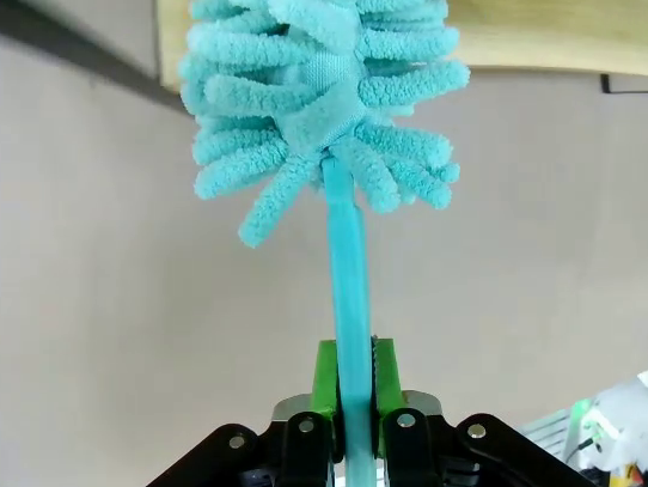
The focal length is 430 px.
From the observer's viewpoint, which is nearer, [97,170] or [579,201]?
[97,170]

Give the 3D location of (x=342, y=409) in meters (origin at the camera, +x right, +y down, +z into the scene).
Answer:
(0.005, 0.046, 0.114)

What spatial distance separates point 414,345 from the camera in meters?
0.403

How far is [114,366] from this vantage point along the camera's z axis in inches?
14.23

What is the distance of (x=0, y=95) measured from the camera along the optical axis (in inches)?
11.34

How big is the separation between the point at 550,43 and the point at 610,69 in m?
0.047

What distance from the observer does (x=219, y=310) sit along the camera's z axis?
1.196ft

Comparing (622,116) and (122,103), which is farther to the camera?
(622,116)

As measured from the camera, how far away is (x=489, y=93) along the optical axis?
0.356m

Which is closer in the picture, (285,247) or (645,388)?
(285,247)

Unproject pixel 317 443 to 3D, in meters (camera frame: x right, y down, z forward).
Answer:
(-0.002, 0.048, 0.097)

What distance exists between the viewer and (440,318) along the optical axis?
400 millimetres

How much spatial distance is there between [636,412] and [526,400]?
35.1 cm

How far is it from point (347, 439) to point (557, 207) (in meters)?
0.374

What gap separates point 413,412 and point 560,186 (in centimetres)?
37.0

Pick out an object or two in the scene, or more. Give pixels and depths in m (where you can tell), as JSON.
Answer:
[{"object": "teal duster", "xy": [317, 78]}, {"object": "shelf", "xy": [566, 18], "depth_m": 0.187}]

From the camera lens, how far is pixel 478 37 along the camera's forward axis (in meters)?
0.184

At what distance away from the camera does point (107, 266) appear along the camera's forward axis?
34.0cm
